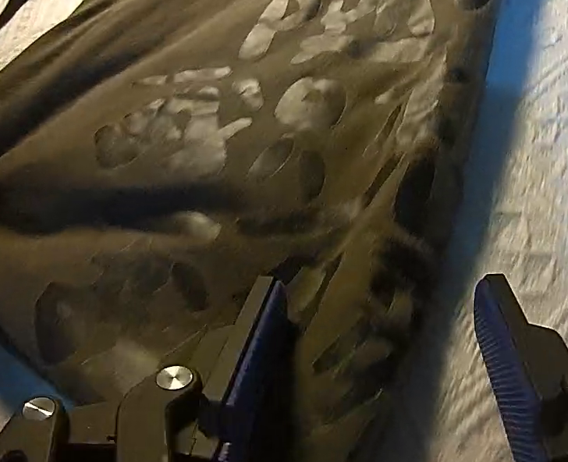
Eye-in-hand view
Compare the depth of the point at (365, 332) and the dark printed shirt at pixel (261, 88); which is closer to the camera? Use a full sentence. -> Measured from the camera, the closer of the point at (365, 332) and the dark printed shirt at pixel (261, 88) is the point at (365, 332).
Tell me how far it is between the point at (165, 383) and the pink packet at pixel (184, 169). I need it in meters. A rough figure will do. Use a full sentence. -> The camera can't see the pink packet from here.
